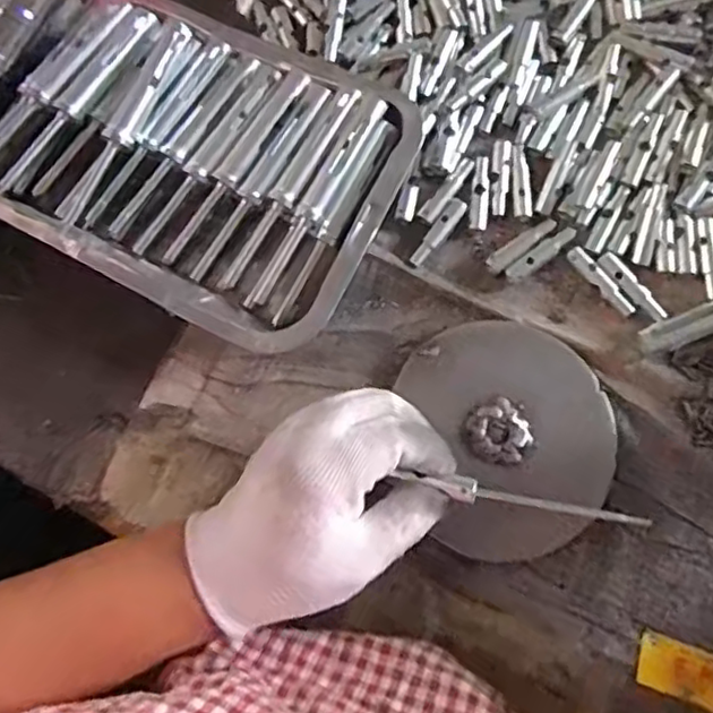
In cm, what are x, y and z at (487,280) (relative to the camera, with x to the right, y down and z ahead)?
(8.2, -5.1, 42.9)

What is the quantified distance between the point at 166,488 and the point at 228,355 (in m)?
0.081

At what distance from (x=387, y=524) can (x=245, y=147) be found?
0.790ft

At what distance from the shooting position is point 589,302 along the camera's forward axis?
1.380 ft

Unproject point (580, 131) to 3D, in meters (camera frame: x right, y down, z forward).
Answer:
(0.147, -0.149, 0.429)

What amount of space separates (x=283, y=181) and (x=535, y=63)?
0.623 ft

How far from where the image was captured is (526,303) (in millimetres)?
426

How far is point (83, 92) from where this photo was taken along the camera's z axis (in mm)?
425

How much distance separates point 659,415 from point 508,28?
26.8cm

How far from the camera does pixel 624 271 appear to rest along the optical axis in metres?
0.414

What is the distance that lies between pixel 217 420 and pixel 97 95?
8.60 inches

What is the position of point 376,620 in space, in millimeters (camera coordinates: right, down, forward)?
(12, 135, 404)

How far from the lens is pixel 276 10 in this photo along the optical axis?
468mm

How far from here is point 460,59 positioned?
1.432ft

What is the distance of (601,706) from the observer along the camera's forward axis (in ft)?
1.256

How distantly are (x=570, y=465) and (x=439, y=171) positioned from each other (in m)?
0.192

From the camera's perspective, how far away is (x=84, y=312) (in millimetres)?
437

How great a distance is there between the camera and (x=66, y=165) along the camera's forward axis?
443 millimetres
